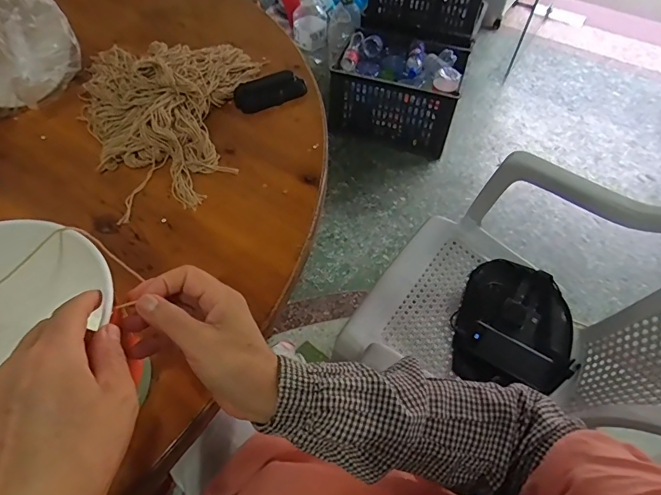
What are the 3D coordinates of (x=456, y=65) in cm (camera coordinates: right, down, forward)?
(46.8, -67.7, 154.1)

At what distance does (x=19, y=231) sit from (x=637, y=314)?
83.3 centimetres

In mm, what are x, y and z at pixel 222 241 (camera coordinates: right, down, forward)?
(-122, -7, 469)

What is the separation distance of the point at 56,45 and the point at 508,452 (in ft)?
2.367

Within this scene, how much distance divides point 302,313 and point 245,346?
0.985 meters

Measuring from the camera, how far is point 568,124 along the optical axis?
70.58 inches

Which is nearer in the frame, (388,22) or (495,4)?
(388,22)

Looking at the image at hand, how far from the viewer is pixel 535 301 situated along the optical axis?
0.840 m

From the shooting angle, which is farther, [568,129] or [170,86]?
[568,129]

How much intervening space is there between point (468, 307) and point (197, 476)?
578mm

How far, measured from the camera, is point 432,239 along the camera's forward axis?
90.8 cm

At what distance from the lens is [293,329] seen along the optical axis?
1.227m

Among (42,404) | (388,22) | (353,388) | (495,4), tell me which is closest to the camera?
(42,404)

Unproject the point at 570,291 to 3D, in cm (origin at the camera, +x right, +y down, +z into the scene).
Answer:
(77.4, 14.1, 133.4)

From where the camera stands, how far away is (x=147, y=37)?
713 millimetres

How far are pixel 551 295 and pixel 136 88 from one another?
0.823 meters

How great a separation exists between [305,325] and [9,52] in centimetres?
93.5

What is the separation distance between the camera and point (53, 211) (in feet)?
1.592

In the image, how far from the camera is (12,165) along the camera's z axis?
529 mm

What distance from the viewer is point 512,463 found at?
0.316 metres

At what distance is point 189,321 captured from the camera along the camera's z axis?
285mm

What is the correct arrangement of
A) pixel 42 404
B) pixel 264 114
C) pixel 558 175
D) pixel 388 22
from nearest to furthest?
pixel 42 404, pixel 264 114, pixel 558 175, pixel 388 22
